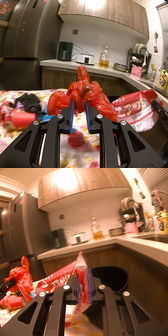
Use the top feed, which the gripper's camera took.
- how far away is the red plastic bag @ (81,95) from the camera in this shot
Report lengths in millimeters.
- ~122 millimeters
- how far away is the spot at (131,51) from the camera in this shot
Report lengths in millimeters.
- ~1190 millimeters
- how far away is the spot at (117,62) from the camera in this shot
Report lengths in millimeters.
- ~1371 millimeters
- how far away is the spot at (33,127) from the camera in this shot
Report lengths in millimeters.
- ~53 millimeters
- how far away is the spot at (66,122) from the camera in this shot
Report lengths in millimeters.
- ~71 millimeters
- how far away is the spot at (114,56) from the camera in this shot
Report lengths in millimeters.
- ~1332 millimeters
